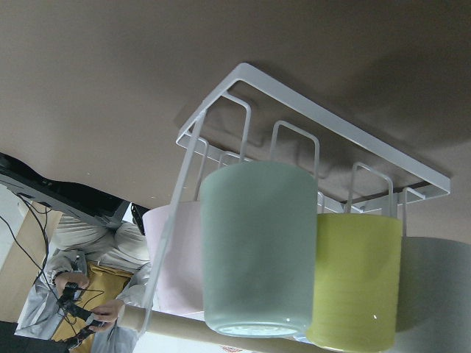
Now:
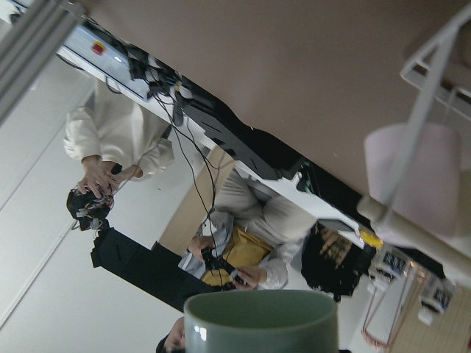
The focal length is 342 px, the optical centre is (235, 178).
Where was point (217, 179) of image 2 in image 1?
[46, 225]
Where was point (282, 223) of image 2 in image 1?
[136, 247]
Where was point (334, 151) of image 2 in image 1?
[151, 196]
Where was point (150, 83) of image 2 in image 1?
out of view
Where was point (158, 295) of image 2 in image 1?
out of view
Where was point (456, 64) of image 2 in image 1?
[221, 133]
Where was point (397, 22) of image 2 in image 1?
[157, 100]
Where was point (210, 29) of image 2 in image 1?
out of view
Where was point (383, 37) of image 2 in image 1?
[150, 111]
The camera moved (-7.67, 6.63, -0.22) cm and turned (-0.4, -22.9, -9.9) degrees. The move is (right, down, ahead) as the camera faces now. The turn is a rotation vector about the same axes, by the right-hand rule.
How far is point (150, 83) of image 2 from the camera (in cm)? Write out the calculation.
Match in image 1: out of view, so can't triangulate
Depth: about 86.4 cm
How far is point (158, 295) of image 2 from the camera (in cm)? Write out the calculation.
Match in image 1: out of view, so can't triangulate
Depth: about 114.7 cm
